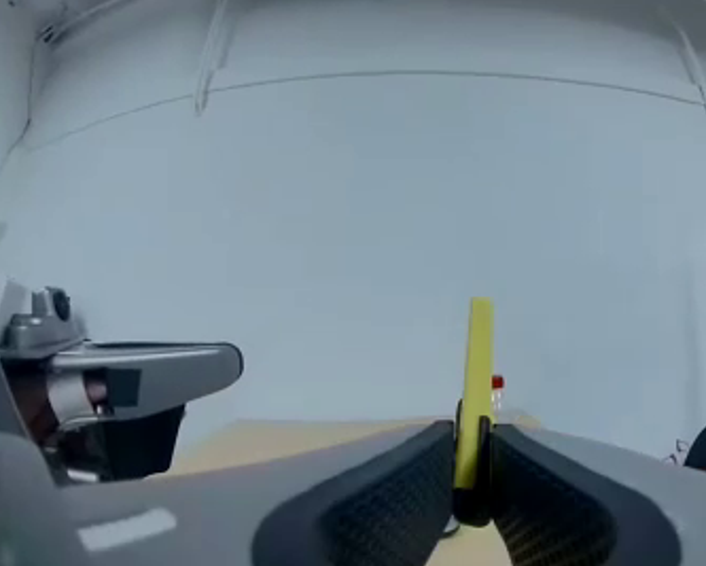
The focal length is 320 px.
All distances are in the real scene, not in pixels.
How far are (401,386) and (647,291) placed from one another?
96.9cm

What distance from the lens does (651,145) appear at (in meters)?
0.869

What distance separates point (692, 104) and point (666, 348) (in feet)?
4.030

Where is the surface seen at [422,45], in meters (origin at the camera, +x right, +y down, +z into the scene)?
(0.224, -1.006, 1.158)

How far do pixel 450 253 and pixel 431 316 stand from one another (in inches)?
8.78

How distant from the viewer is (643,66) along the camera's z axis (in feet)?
2.957

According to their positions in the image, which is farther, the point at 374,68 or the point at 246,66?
the point at 246,66

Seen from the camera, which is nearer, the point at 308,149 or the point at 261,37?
the point at 308,149

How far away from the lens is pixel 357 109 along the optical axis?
1180 millimetres

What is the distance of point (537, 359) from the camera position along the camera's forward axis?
92.3cm

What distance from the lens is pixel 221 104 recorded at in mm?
1338

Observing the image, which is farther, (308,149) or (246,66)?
(246,66)

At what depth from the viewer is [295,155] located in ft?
3.977

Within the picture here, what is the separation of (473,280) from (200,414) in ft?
3.611

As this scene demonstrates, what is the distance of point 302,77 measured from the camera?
4.139ft

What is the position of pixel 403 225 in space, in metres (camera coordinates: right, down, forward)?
(0.166, -0.195, 1.081)

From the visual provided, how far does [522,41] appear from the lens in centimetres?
106.0
